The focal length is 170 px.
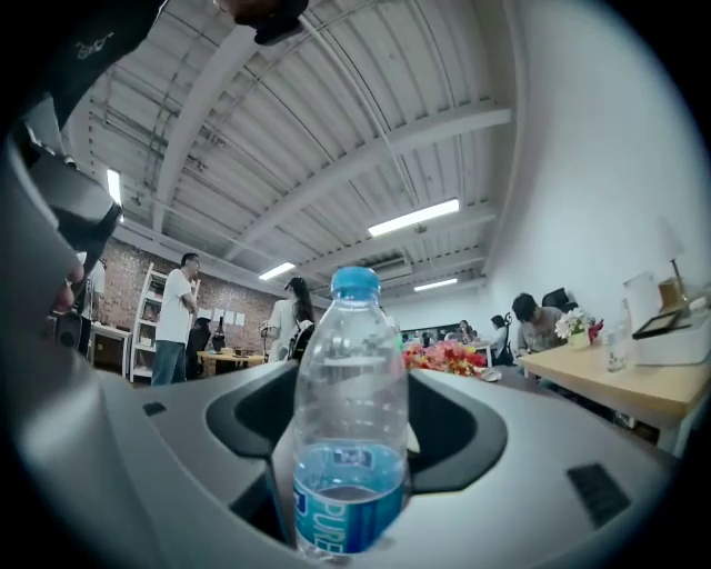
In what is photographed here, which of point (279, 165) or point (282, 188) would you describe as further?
point (282, 188)

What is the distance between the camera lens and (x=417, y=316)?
17.349 ft

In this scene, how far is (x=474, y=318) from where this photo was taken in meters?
4.392

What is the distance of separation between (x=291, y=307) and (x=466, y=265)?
5.182 meters

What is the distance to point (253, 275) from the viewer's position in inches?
148.75

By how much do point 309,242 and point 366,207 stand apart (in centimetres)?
156.0

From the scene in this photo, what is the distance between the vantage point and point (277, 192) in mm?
2264

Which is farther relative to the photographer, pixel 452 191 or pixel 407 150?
pixel 452 191

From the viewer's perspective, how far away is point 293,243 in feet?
11.763

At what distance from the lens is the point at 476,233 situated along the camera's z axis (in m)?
3.381

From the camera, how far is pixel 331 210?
2.709 m

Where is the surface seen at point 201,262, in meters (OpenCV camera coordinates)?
(-3.505, -0.480, 3.017)

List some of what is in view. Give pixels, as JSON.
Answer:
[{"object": "bottle", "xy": [348, 423]}]

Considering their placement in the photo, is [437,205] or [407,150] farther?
[437,205]

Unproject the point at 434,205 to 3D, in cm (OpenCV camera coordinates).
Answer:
(98.5, -97.8, 185.3)

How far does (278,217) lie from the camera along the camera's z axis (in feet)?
7.725

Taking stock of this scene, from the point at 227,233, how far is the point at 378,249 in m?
3.228

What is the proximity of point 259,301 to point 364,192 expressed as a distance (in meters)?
4.057
